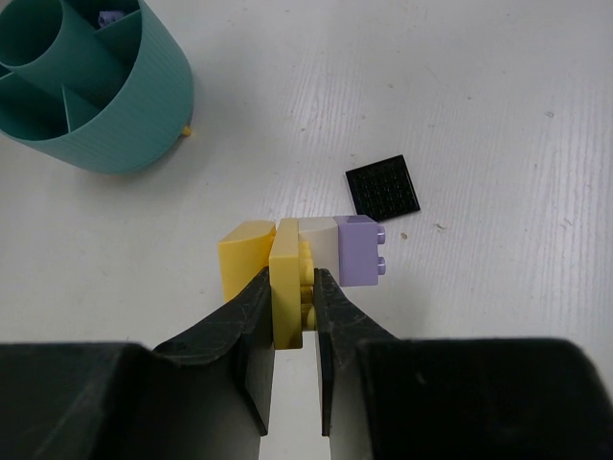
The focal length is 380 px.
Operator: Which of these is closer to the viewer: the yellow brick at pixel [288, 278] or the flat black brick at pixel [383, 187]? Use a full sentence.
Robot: In the comparison between the yellow brick at pixel [288, 278] and the flat black brick at pixel [383, 187], the closer to the camera is the yellow brick.
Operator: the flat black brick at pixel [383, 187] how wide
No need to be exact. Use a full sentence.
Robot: To fit around the flat black brick at pixel [383, 187], the fingers should spread 5cm.
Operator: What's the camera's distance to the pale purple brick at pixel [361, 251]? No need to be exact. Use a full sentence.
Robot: The z-distance from the camera to the pale purple brick at pixel [361, 251] is 18cm.
